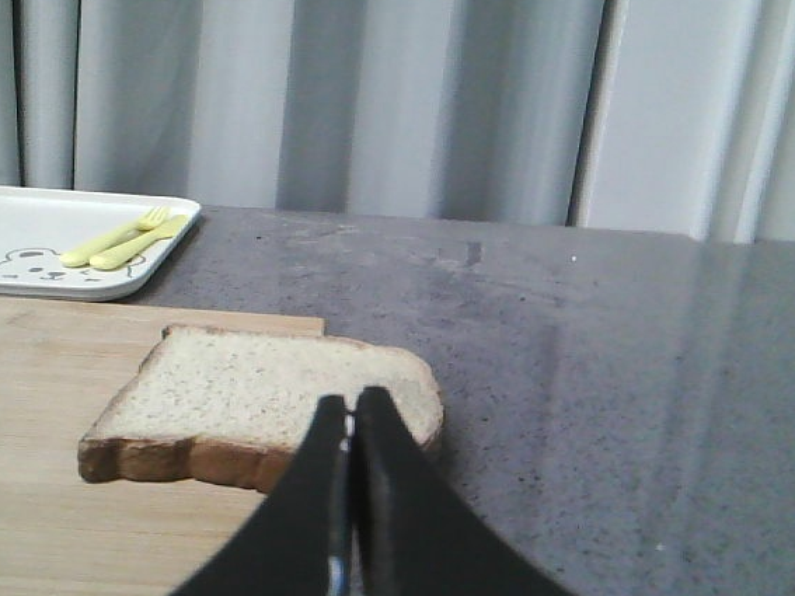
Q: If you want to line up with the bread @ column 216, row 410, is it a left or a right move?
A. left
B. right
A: A. left
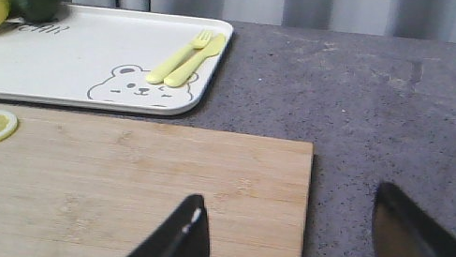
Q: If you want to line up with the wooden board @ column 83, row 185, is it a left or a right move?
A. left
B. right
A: A. left
